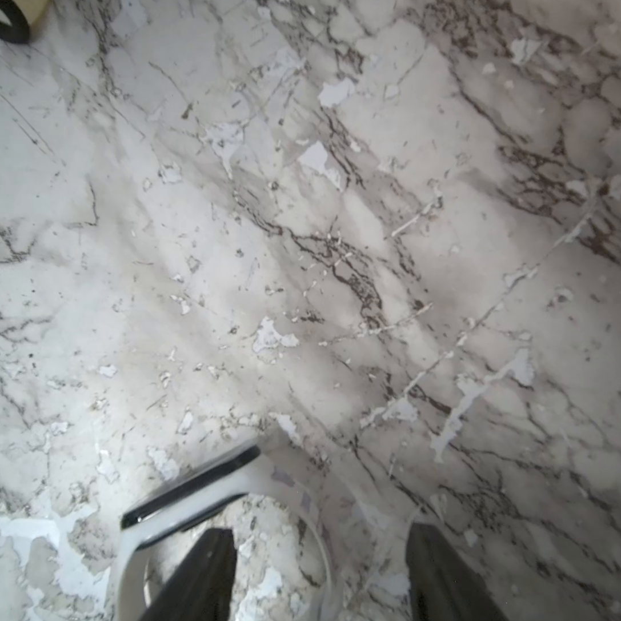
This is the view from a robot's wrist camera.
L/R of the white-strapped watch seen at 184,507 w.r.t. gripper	left
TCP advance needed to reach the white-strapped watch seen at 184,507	0.8 inches
